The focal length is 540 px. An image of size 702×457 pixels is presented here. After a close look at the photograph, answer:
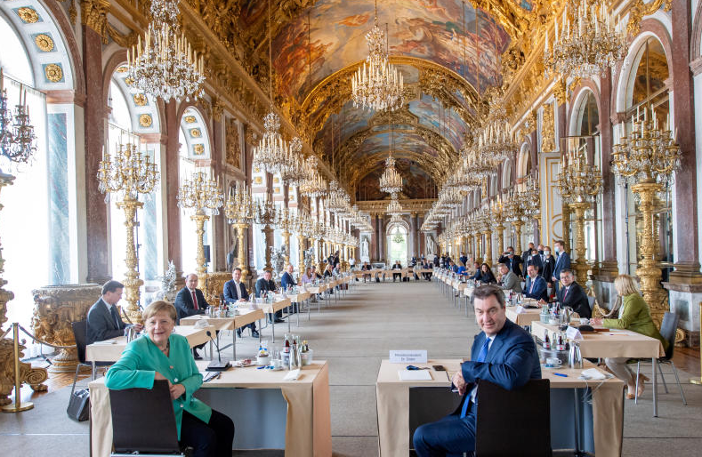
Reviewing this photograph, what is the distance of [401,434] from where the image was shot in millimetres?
3549

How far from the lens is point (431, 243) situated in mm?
52695

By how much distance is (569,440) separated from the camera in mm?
4065

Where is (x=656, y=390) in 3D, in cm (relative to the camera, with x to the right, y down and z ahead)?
(289, 154, 505)

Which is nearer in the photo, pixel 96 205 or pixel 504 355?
pixel 504 355

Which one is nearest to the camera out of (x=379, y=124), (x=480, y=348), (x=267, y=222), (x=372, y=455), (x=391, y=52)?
(x=480, y=348)

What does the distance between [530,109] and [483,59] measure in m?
4.60

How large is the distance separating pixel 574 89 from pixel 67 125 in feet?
36.3

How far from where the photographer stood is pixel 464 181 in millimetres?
15453

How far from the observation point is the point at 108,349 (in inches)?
212

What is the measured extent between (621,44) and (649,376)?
12.9ft

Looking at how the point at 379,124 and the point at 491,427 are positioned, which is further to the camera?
the point at 379,124

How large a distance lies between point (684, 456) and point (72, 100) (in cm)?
902

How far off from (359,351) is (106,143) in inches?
221

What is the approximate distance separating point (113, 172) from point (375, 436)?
19.6 feet

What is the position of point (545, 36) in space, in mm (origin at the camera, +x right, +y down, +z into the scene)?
(4957, -4867, 13856)

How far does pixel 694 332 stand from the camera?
782 centimetres

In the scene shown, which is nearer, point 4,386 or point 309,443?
point 309,443

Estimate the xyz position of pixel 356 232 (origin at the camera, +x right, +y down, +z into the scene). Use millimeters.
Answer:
(578, 442, 56980)

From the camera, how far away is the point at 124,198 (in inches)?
339

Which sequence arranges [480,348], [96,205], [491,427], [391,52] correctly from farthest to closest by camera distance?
1. [391,52]
2. [96,205]
3. [480,348]
4. [491,427]

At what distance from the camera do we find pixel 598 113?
484 inches

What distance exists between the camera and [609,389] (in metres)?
3.45
